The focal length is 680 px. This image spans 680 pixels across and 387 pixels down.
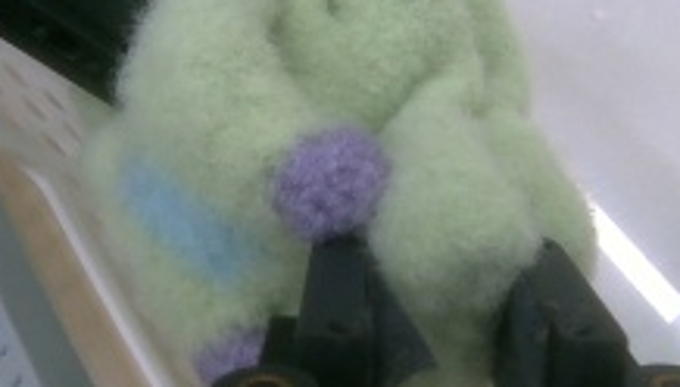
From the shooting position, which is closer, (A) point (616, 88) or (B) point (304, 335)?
(B) point (304, 335)

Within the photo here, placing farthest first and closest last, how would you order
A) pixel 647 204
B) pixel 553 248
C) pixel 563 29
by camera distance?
pixel 563 29 → pixel 647 204 → pixel 553 248

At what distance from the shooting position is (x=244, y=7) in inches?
3.67

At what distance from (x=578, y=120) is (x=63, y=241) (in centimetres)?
16.1

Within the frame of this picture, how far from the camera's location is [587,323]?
0.236 feet

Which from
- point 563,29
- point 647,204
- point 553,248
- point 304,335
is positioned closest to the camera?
point 304,335

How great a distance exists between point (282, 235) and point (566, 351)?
40 millimetres

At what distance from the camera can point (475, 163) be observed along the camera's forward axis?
8.9cm

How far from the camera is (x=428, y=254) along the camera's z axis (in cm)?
8.4

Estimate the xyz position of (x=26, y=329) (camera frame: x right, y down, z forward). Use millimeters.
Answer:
(-52, 22, 112)

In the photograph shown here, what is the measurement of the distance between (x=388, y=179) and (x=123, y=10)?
0.046 meters

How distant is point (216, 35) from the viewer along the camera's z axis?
0.292 ft

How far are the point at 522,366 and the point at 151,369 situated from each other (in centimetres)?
14.0

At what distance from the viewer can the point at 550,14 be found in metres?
0.197

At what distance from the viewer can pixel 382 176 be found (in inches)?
3.55

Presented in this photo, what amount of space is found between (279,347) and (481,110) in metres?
0.052

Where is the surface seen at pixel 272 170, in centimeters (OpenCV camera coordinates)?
(-0.9, -0.3, 8.9)

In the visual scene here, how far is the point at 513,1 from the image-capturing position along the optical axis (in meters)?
0.203

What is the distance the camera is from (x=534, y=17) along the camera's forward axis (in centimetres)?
19.8

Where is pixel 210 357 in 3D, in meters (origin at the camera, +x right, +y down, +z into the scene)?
(-0.019, 0.024, 0.098)

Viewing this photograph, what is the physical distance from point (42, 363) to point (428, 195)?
0.069 metres

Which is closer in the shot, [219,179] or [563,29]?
[219,179]
